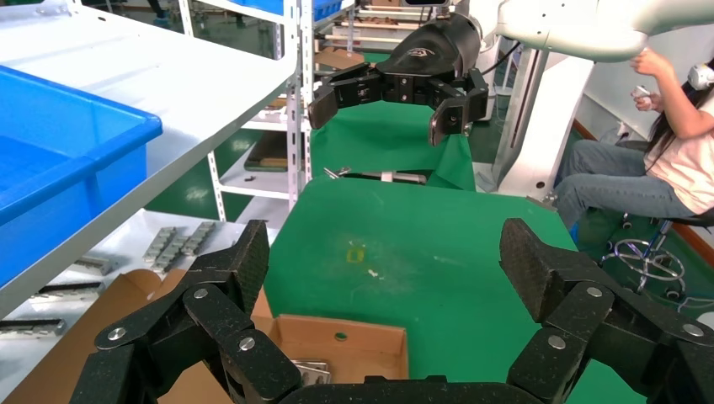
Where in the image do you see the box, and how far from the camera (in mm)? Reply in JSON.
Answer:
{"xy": [337, 345], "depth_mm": 514}

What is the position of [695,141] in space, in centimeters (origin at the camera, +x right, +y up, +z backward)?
(126.6, 24.3, -136.2)

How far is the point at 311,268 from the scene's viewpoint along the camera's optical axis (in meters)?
0.65

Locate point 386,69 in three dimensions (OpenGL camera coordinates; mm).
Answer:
(26, 125, -334)

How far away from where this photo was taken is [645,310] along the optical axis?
9.8 centimetres

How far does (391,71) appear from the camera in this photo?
0.33 meters

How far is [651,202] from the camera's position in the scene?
4.786 ft

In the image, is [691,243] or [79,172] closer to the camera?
[79,172]

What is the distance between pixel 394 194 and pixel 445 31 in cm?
51.4

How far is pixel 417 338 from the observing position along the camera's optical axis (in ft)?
1.76

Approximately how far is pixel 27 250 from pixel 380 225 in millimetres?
583

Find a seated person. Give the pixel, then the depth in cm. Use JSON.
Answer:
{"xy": [665, 144], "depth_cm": 148.3}

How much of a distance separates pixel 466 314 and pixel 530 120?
1453mm

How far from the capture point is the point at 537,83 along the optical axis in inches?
64.12

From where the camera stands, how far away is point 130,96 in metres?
0.48

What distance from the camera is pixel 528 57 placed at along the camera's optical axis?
1.71 m

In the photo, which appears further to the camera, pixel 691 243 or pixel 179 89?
pixel 691 243

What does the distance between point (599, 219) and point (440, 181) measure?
1.52 metres

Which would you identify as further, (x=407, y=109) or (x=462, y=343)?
(x=407, y=109)
